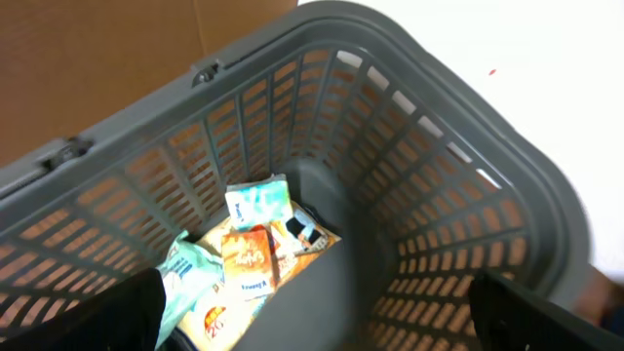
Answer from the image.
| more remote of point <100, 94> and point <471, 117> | point <100, 94> |
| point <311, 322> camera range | 40.4 centimeters |
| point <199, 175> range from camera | 31.9 centimeters |
